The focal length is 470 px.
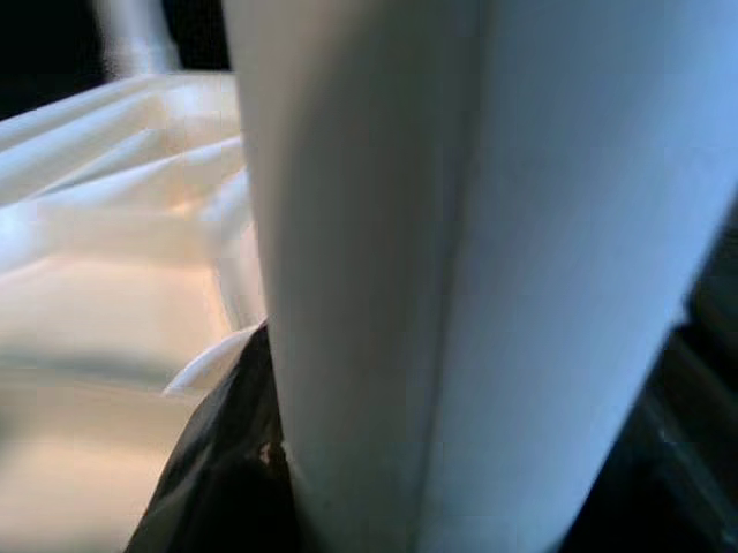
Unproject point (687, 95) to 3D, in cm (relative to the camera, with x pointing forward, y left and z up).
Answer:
(4.5, -3.1, 1.7)

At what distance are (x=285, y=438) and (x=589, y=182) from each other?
47mm

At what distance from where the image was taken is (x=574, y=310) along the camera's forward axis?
0.05 meters

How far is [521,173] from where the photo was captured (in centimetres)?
4.5

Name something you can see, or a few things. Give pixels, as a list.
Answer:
- tabletop [117, 289]

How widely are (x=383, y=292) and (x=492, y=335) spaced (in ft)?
0.04

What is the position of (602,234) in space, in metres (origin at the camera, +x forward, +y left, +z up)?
(0.049, -0.024, 0.004)

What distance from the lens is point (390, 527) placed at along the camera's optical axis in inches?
2.22

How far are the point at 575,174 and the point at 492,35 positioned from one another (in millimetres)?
16

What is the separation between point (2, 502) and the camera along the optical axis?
0.12 metres

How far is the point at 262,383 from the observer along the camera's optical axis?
65 millimetres

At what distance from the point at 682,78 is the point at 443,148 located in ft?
0.08

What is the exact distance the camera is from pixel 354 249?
5.1 centimetres

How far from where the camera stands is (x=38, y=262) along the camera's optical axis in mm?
215

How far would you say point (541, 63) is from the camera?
42mm
